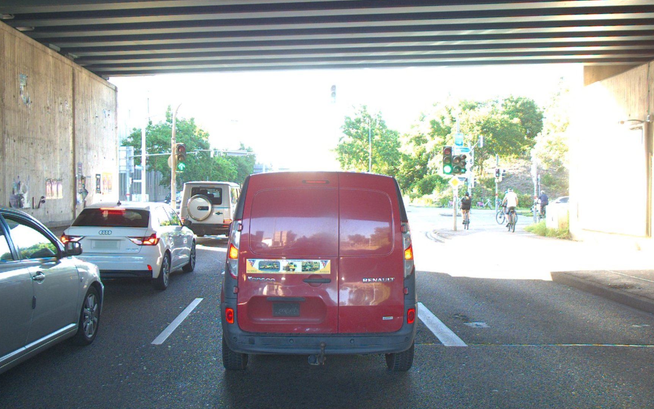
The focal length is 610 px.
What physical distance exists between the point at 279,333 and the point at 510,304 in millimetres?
5268

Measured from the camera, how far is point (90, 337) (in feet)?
21.1

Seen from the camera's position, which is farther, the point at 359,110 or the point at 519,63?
the point at 359,110

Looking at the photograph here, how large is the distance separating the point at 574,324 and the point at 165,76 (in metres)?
15.5

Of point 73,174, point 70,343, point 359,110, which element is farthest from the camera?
point 359,110

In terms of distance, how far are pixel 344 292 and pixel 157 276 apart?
554cm

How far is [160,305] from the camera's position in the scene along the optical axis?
28.7 feet

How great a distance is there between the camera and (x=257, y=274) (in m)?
5.11

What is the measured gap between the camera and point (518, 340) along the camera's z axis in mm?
6865

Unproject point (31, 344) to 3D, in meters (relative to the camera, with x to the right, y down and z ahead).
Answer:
(-2.38, 1.07, 4.89)

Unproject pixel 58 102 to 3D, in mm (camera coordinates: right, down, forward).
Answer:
(-6716, -2438, 15194)

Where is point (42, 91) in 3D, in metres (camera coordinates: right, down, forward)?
(-6.70, -2.54, 14.33)

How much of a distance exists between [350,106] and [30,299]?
72474 mm

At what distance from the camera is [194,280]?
1142cm

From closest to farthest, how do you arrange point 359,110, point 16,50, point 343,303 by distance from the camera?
1. point 343,303
2. point 16,50
3. point 359,110

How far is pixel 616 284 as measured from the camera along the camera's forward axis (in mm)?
10229

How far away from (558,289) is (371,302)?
22.3ft

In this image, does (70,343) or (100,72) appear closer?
(70,343)

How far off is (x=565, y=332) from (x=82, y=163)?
13.7m

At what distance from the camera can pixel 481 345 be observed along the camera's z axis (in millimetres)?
6739

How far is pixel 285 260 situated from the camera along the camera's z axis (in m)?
5.10

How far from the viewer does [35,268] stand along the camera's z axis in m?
5.01

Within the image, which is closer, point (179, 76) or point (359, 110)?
point (179, 76)
